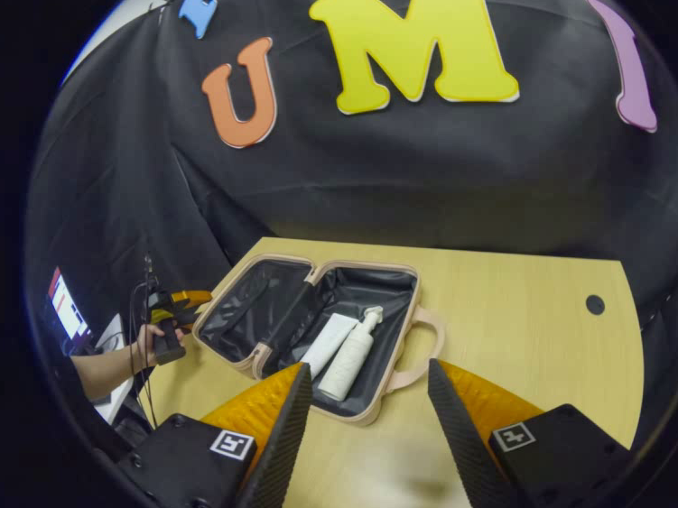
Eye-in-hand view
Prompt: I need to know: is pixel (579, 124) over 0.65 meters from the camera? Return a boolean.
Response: false

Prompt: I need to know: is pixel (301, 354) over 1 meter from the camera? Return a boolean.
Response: false

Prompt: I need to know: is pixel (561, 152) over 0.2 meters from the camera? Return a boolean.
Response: true

